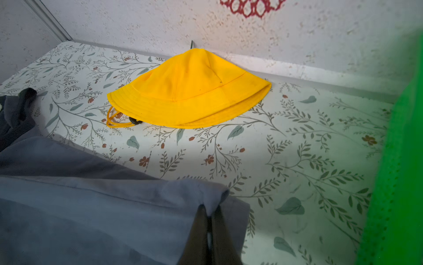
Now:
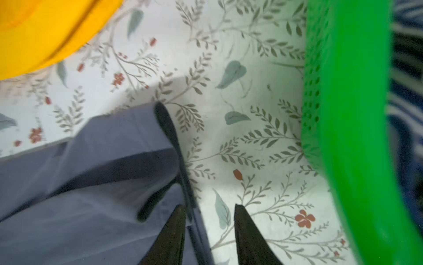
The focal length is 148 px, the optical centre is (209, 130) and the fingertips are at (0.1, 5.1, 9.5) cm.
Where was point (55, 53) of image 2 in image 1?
[183, 124]
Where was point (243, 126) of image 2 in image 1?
[287, 258]
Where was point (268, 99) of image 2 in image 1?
[317, 248]
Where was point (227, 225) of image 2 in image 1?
out of view
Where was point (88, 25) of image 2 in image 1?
[209, 119]
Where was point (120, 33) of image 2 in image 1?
[224, 133]
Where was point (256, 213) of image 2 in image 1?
out of view
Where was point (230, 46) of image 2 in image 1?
[297, 186]
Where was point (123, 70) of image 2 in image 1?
[215, 155]
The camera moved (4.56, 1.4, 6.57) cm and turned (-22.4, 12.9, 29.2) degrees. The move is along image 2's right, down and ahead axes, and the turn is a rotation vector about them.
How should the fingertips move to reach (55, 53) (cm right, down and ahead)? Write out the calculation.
Match in image 1: (183, 124)
Lens distortion: small
Without the rotation = (183, 124) rotated by (22.4, -12.9, -29.2) degrees = (128, 87)
Disparity in x = 128 - 55 = 73 px
Pixels from centre = 128 - 209 = -81 px
Depth = (focal length × move right - pixels from centre × move ahead) / disparity = (148 × 4.56 - (-81) × 6.57) / 73 = (674.88 - (-532.17)) / 73 = 1207.05 / 73 = 16.5 cm
Right of the camera ≈ -17.2 cm
Down from the camera ≈ -8.0 cm
Offset = (right, down, depth) - fingertips = (-17.2, -8.0, 16.5) - (0.1, 5.1, 9.5) = (-17.3, -13.1, 7.0) cm
Between the fingers? no
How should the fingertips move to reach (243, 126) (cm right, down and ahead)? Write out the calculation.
Match in image 1: (287, 258)
Lens distortion: small, but non-square pixels can throw off triangulation
Depth by eye ≈ 13.8 cm
Right of the camera = (x - centre x) × depth / focal length = (243 - 209) × 13.8 / 148 = 3.2 cm
Down from the camera = (y - centre y) × depth / focal length = (126 - 130) × 13.8 / 148 = -0.4 cm
Offset = (right, down, depth) - fingertips = (3.2, -0.4, 13.8) - (0.1, 5.1, 9.5) = (3.1, -5.5, 4.3) cm
Between the fingers? no
